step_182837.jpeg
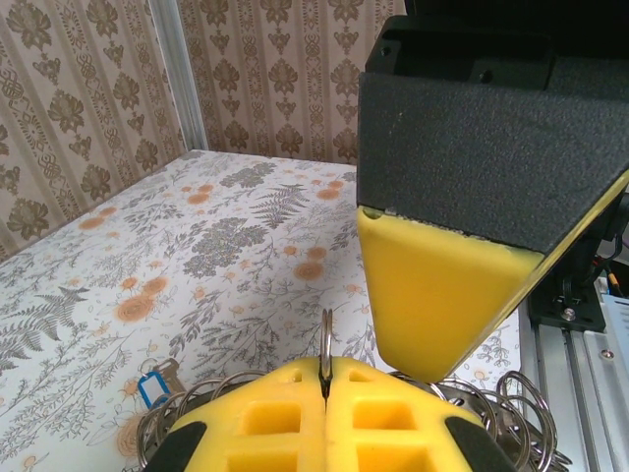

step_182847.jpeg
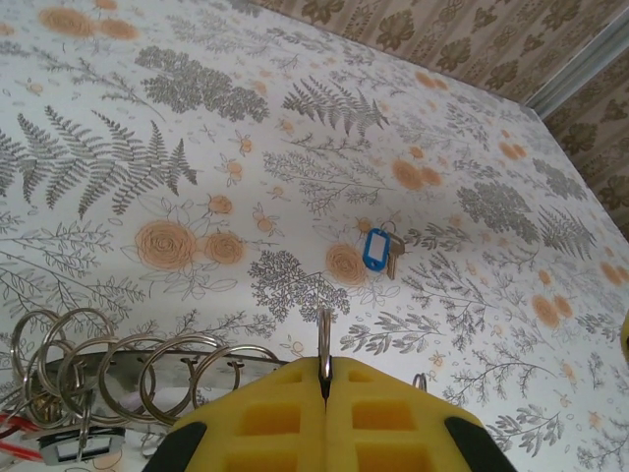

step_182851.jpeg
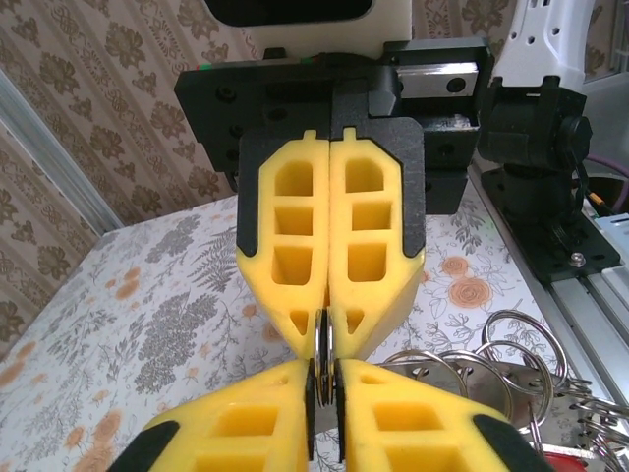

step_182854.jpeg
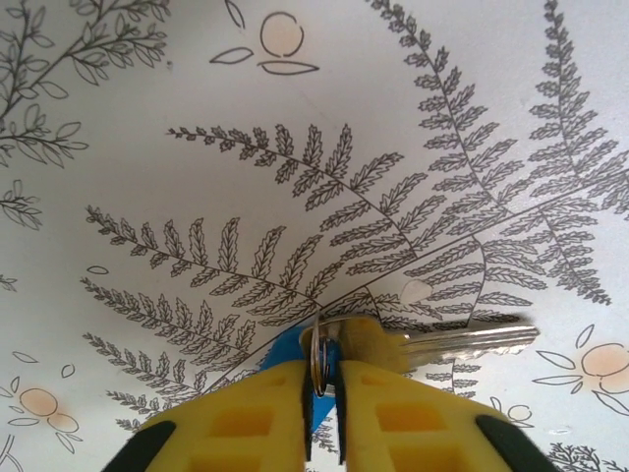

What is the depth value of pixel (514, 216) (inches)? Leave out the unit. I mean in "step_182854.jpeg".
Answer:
3.0
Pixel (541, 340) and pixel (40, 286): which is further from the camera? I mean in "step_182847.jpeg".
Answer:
pixel (541, 340)
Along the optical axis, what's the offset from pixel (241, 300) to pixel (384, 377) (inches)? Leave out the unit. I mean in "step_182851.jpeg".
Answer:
-15.9
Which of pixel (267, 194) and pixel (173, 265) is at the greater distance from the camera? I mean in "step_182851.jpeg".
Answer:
pixel (173, 265)
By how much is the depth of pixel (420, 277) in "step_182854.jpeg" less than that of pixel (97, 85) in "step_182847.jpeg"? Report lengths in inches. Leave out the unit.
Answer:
9.1
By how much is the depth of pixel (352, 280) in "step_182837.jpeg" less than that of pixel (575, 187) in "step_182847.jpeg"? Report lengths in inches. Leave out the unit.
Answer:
7.6
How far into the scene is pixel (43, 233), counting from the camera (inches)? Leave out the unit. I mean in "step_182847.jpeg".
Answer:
9.2
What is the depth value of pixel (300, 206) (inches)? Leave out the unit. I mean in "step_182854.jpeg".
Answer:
3.1
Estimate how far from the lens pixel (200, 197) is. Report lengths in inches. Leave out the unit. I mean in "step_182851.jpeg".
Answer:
31.8
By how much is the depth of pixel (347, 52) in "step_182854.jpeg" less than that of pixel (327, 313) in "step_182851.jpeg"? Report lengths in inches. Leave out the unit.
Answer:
1.3
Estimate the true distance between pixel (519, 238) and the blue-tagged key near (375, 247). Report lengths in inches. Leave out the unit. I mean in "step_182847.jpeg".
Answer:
9.8
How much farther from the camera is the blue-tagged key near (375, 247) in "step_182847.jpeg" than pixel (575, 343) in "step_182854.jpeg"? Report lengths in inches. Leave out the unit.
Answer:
10.6
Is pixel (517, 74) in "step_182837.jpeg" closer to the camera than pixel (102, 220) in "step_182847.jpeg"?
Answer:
yes
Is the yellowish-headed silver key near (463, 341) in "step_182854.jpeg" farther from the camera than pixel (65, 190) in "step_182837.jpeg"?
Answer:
no
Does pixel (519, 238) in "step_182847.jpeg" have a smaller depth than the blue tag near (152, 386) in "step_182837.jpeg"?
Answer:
no
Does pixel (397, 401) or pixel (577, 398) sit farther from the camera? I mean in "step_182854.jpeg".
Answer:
pixel (577, 398)
